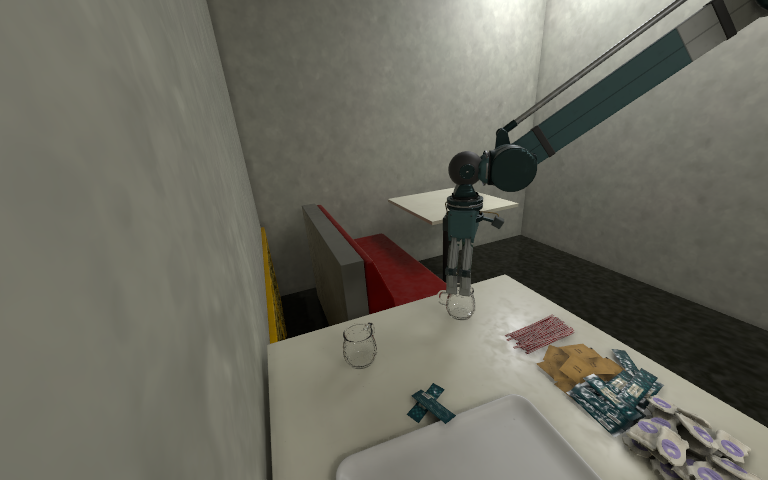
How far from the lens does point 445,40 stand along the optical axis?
2407 mm

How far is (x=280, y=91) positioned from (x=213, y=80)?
1.063m

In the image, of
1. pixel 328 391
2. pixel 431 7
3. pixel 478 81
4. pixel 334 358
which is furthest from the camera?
pixel 478 81

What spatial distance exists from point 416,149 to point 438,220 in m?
1.023

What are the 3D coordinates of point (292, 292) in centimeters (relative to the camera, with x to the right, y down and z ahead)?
(-80.5, 46.2, 260.1)

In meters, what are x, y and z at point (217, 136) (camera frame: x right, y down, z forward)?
(-0.484, -0.301, 0.859)

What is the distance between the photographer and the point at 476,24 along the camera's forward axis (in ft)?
8.082

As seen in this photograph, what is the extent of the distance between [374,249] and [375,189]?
61.8 centimetres

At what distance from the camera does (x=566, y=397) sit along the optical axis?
585mm

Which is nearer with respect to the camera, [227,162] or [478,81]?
[227,162]

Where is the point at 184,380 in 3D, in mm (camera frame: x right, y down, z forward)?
(-172, 121, 254)

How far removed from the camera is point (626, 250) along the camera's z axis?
2452mm

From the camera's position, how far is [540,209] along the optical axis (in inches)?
124.01

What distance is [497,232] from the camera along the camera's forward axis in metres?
3.322

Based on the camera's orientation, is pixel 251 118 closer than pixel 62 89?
No

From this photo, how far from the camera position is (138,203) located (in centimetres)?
24.1

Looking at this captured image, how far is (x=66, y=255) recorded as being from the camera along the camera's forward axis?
14.7 cm

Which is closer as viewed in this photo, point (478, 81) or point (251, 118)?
point (251, 118)

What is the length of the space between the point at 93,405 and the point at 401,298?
1503mm

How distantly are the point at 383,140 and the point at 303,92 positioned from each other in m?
0.709

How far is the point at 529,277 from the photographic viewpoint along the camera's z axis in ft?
8.448

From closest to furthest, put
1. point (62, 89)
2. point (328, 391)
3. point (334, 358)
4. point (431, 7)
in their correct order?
point (62, 89) → point (328, 391) → point (334, 358) → point (431, 7)

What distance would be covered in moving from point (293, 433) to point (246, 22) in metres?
2.307
